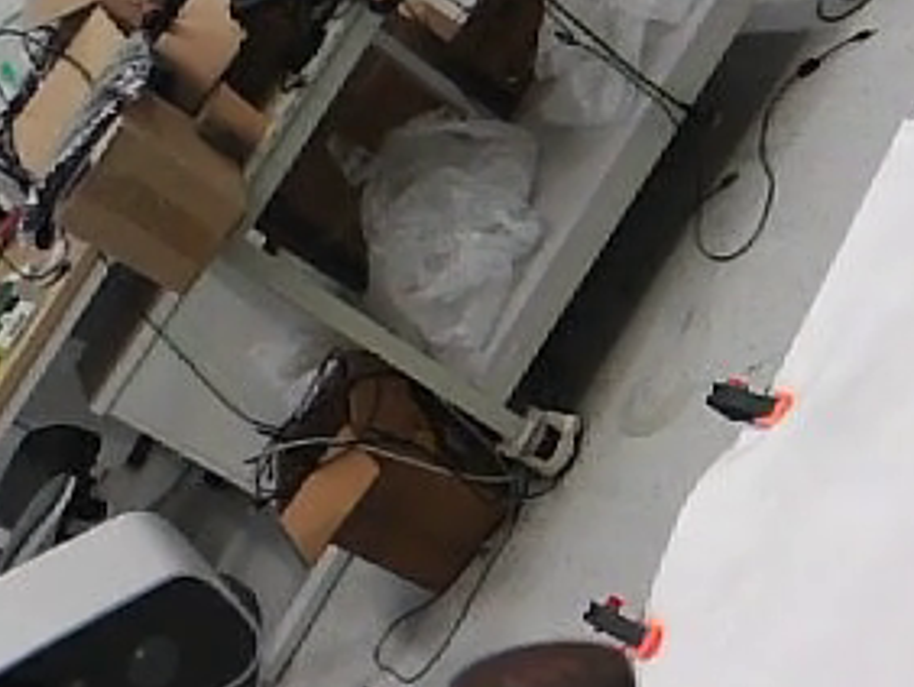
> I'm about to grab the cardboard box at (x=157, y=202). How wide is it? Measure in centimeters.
21.1cm
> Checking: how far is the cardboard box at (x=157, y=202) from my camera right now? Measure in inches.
89.6in
